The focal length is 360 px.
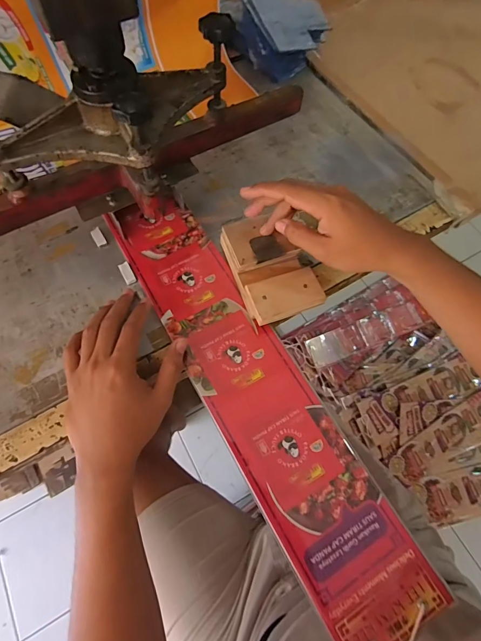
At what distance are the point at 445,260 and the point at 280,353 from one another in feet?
0.623

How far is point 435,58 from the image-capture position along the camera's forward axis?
62.9 cm

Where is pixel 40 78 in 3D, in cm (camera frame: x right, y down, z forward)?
(-30.1, -36.4, 50.3)

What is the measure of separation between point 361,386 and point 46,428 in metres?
1.113

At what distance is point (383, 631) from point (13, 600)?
1188 mm

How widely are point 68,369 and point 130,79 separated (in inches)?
11.25

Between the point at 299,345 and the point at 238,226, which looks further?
the point at 299,345

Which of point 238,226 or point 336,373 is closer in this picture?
point 238,226

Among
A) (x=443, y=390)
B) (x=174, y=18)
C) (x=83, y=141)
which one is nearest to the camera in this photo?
(x=83, y=141)

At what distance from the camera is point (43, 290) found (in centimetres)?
41.5

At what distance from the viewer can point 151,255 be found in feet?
1.442

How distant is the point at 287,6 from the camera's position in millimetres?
535

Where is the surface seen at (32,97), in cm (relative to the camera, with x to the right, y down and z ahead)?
(-21.8, -23.3, 35.1)

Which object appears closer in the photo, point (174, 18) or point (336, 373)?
point (174, 18)

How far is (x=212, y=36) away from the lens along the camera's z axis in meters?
0.330

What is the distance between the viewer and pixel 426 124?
0.568 metres

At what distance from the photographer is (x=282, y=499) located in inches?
14.03

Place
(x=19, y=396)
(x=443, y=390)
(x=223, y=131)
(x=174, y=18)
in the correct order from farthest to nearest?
(x=443, y=390)
(x=174, y=18)
(x=223, y=131)
(x=19, y=396)

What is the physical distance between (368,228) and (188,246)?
0.699ft

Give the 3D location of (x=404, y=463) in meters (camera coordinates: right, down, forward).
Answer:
(0.474, 0.415, 1.126)

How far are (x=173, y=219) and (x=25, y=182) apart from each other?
173 mm

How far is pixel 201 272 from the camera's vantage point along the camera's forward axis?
43.4cm

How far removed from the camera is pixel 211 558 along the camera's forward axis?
1.693 feet
